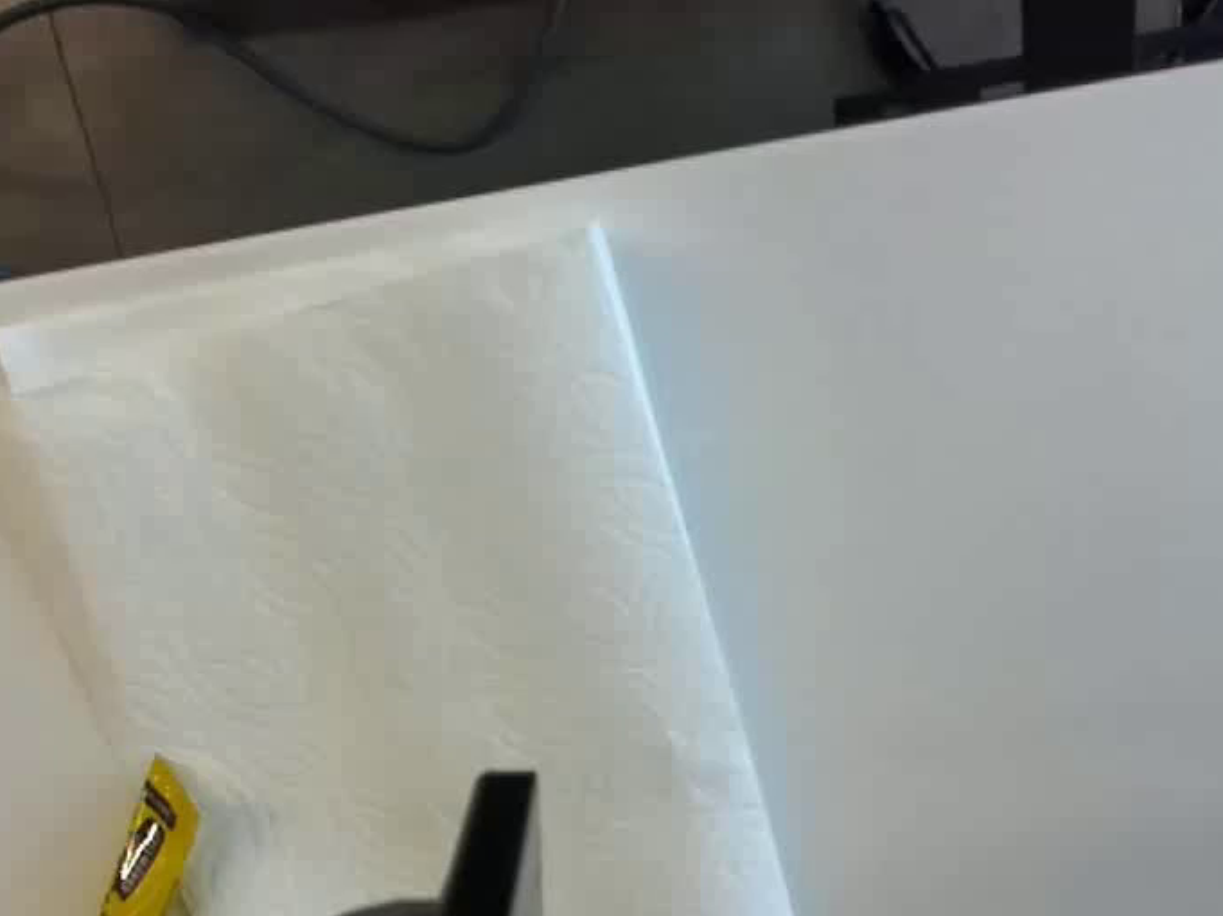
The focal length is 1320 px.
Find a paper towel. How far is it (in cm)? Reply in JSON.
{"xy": [343, 512], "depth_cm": 34.3}
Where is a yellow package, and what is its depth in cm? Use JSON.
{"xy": [151, 863], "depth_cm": 37.7}
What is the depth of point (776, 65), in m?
1.141
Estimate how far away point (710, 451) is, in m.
0.345
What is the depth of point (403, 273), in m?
0.320
